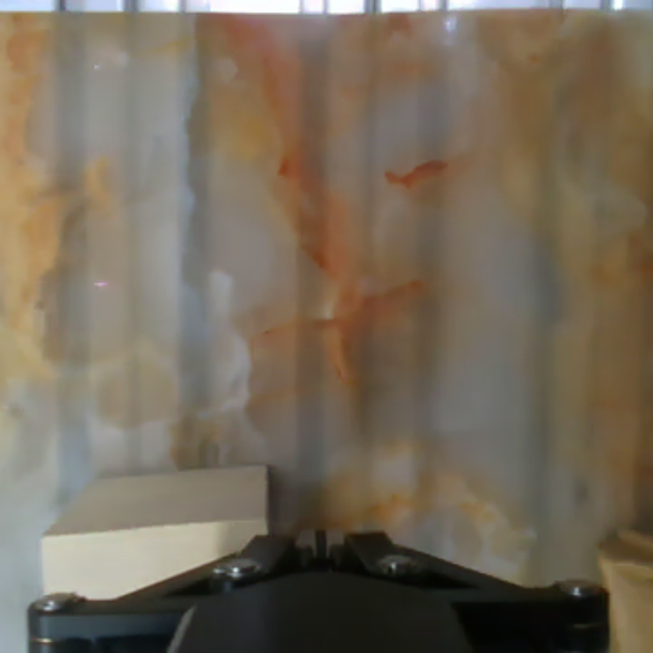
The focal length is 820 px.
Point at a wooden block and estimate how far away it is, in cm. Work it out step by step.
Pixel: (147, 526)
Edge pixels: (42, 544), (267, 523)
Apparent size = sqrt((267 - 42)**2 + (544 - 523)**2) = 226 px
True size ~ 5.8 cm
Depth = focal length * true size / apparent size = 820 * 5.8 / 226 = 21.0 cm
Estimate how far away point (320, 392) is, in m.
0.28
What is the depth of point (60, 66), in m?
0.27
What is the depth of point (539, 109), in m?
0.28
